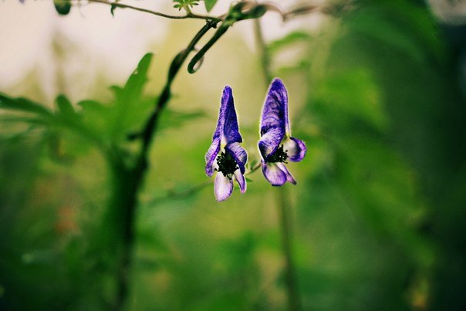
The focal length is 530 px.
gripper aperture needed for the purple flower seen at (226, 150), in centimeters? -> 1.3 centimeters
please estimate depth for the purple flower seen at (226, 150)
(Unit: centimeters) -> 18.6 centimeters
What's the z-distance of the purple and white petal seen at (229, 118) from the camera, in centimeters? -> 18.5 centimeters
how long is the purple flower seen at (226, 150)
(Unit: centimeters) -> 3.8 centimeters
